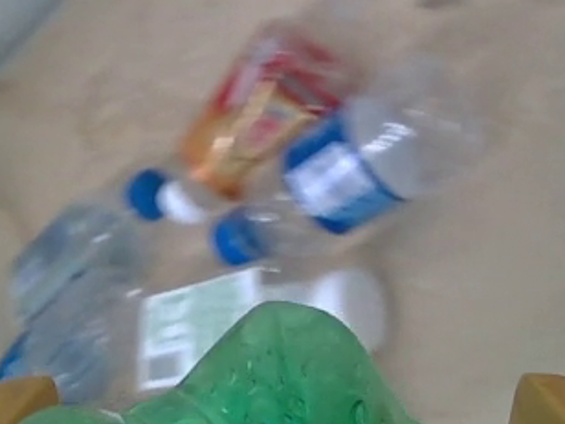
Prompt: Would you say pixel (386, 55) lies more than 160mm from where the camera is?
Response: Yes.

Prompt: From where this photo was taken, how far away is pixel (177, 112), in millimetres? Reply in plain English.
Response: It's roughly 519mm from the lens.

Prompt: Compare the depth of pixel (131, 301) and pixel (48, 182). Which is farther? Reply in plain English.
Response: Pixel (48, 182) sits farther back.

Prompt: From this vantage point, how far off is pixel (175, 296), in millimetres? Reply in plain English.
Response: Close to 415mm.

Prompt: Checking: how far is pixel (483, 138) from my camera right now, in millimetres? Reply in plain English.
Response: It's roughly 338mm from the lens.

